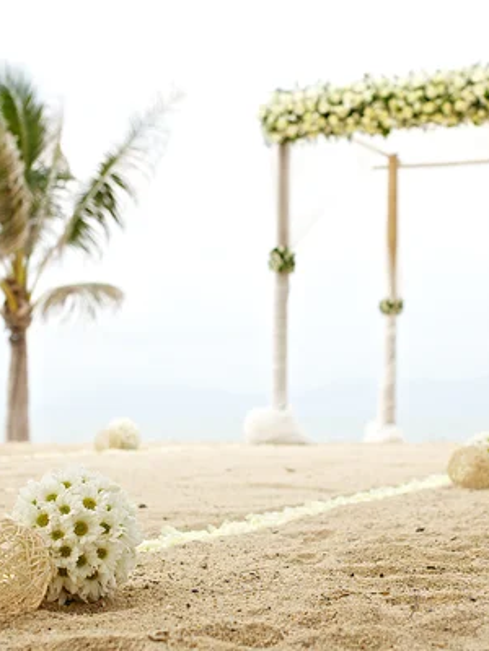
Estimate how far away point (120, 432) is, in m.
7.484
